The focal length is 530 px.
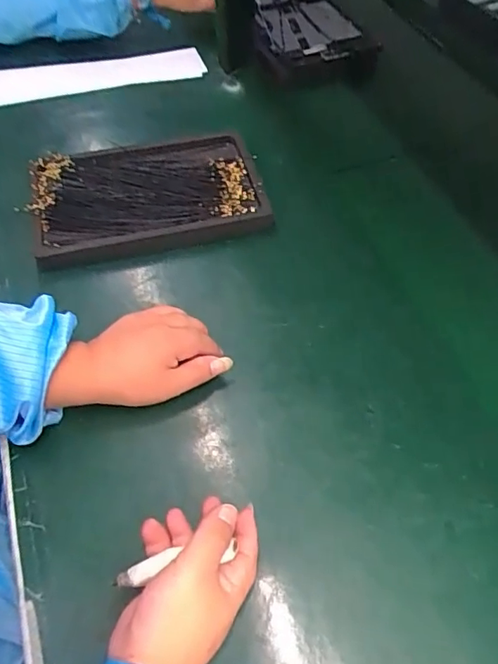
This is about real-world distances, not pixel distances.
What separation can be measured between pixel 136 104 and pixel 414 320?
462 millimetres

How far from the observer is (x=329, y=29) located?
89.2 cm

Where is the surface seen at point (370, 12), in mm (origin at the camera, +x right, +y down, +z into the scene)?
(238, -627, 1042)

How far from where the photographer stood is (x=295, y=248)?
1.791ft

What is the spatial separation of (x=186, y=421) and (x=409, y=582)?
20.4 centimetres

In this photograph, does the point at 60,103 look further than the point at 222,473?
Yes

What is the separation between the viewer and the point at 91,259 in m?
0.525

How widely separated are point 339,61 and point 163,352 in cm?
53.8

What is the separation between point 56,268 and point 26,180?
0.459 feet

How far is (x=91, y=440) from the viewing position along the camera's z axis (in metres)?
0.434

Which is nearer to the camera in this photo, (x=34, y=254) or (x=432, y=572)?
(x=432, y=572)

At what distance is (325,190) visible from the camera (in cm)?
67.0

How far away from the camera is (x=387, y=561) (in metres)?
0.385

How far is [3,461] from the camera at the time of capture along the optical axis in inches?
16.53

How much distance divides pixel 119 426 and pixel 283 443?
135 millimetres

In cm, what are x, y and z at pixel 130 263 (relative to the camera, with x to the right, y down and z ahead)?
(-11.9, -6.9, 53.1)

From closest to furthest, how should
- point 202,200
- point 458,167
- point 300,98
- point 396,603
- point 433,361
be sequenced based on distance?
point 396,603, point 433,361, point 202,200, point 458,167, point 300,98

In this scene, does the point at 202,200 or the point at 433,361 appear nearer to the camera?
the point at 433,361

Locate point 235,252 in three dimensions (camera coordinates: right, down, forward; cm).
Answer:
(-1.4, -8.2, 54.7)

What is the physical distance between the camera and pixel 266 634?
0.355 m

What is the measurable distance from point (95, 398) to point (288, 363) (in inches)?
6.63

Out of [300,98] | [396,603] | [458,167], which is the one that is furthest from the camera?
[300,98]

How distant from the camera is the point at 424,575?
37.9 cm
